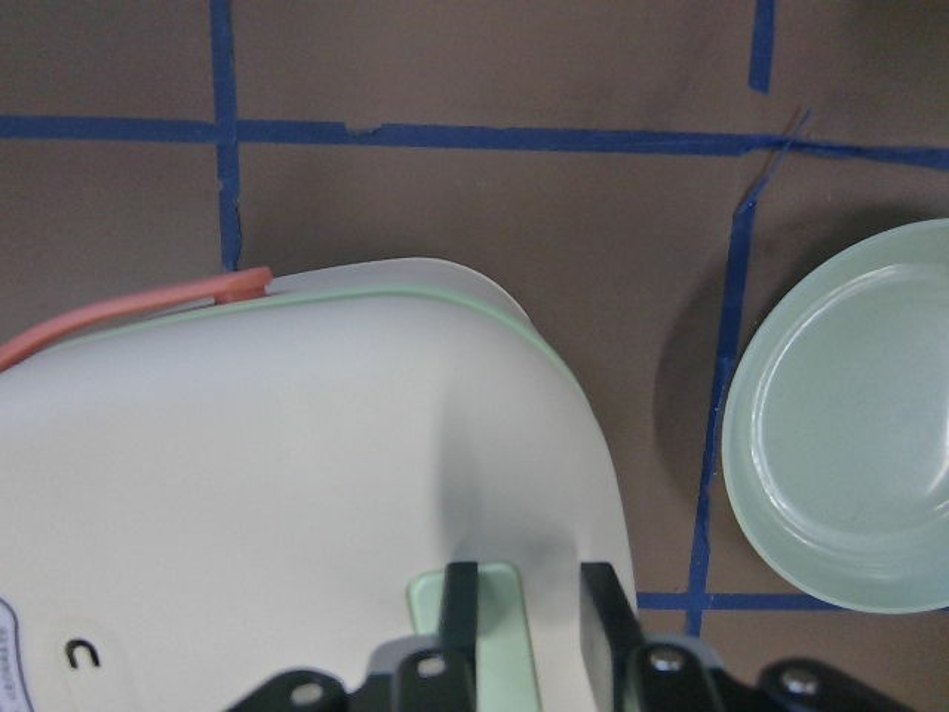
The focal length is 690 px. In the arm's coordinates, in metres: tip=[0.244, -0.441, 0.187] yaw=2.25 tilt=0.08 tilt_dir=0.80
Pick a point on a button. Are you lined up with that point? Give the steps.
Button: at (504, 635)
Going straight down, the gripper lands at: (526, 589)
Error right in the image ≈ -0.006 m
Error up in the image ≈ -0.011 m
Image right, in the arm's axes = (cos(yaw), sin(yaw)) = (cos(2.25), sin(2.25)) = (-0.628, 0.778)
Image up, in the arm's axes = (-sin(yaw), cos(yaw)) = (-0.778, -0.628)
Move = error right × image right + error up × image up = -0.006 × (-0.628, 0.778) + (-0.011) × (-0.778, -0.628) = (0.012, 0.002) m
New position = tip + move = (0.244, -0.441) + (0.012, 0.002) = (0.256, -0.439) m
Distance to move = √(0.012² + 0.002²) = 0.012 m
Lined up (within 0.02 m)? 0.012 < 0.02, so yes
